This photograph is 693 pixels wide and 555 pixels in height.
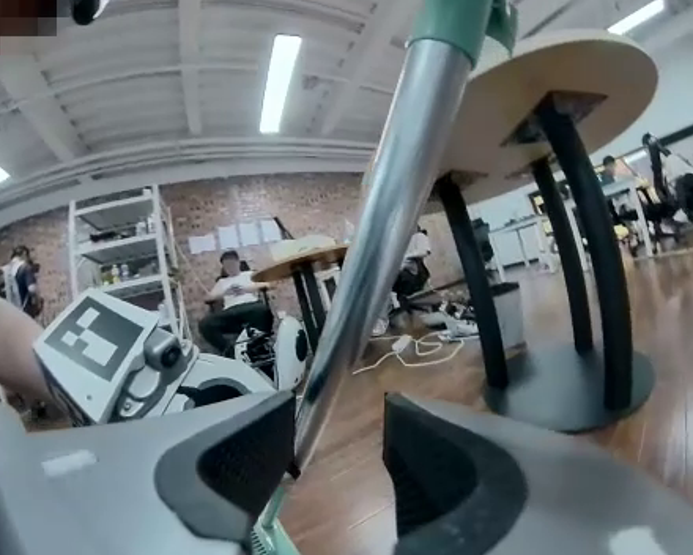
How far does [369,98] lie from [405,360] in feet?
10.39

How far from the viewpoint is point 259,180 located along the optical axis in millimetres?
2948

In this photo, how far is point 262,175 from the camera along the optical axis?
2978 millimetres

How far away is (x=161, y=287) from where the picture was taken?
7.191 feet

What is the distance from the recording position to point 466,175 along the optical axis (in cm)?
66.6

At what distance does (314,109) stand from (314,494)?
3556 mm

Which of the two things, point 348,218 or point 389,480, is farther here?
point 348,218

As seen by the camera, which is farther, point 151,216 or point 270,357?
point 151,216

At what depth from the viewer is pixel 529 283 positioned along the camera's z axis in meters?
2.25

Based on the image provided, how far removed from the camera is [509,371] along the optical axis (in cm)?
74.7

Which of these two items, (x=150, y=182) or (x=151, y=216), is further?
(x=150, y=182)

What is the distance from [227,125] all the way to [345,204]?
6.366 ft

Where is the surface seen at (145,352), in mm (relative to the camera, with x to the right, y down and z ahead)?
(-138, 52, 130)

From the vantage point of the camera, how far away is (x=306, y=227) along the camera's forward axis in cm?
312.3

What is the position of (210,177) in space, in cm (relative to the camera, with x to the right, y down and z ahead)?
(-172.9, -127.4, 264.5)

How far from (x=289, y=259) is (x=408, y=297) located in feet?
5.58

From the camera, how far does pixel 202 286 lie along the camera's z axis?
96.85 inches
